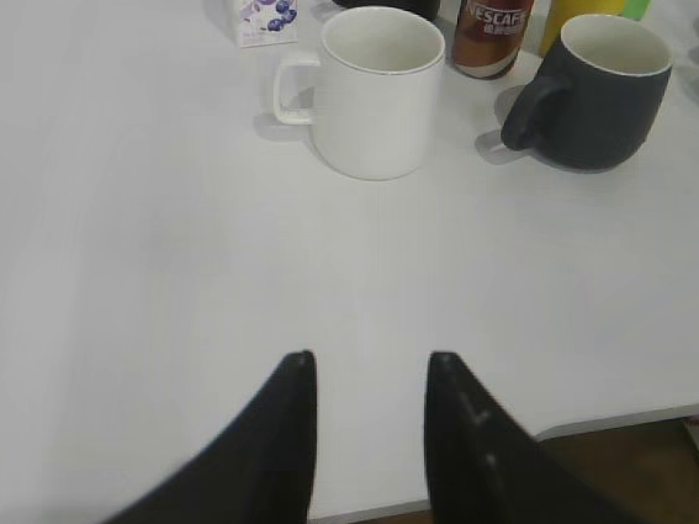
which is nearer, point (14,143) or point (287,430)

point (287,430)

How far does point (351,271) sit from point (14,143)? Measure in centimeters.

25.5

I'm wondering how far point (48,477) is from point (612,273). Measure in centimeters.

32.9

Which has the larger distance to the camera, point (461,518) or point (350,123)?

point (350,123)

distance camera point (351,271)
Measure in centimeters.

37.0

